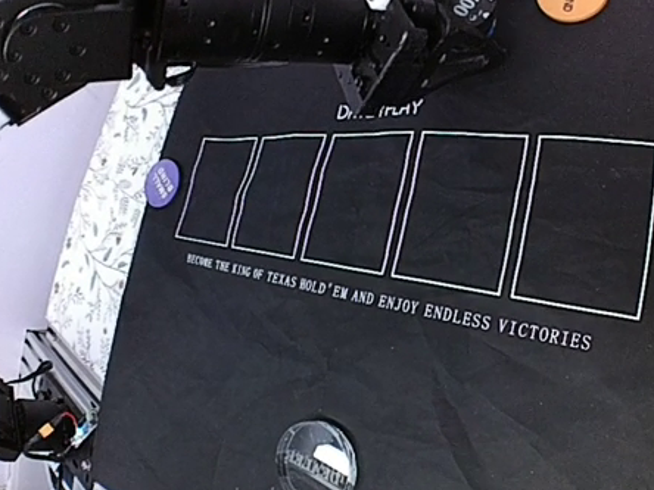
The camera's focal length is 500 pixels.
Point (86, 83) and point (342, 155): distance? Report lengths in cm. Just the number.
19.6
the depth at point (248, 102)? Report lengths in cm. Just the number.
43.7
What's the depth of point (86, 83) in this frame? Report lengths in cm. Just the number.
19.5
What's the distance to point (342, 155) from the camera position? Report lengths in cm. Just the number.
35.3
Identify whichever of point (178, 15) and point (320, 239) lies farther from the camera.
point (320, 239)
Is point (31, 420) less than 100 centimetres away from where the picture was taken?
yes
